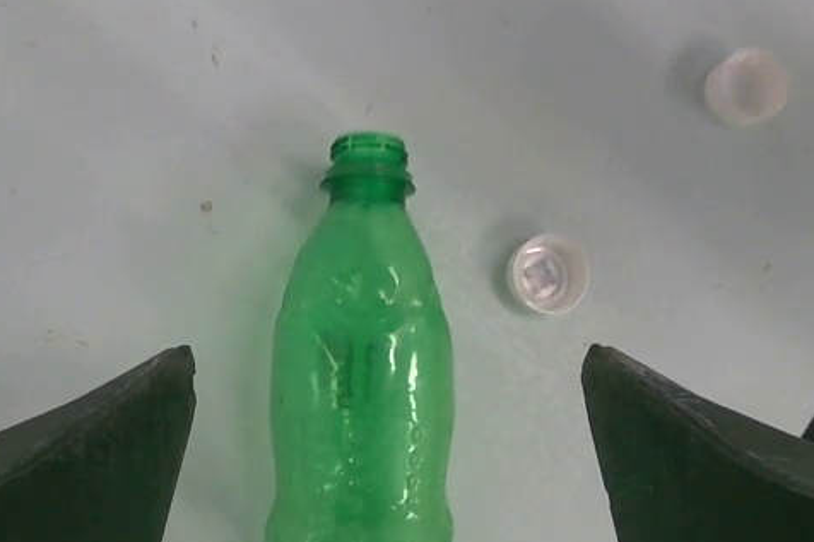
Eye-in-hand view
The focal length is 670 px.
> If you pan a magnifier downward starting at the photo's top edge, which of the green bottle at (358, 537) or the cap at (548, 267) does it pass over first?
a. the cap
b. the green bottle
a.
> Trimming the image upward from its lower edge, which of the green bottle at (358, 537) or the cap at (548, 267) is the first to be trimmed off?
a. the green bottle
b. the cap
a.
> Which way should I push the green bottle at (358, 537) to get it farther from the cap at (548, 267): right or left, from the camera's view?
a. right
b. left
b.
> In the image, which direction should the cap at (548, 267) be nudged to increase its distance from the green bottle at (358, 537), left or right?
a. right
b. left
a.
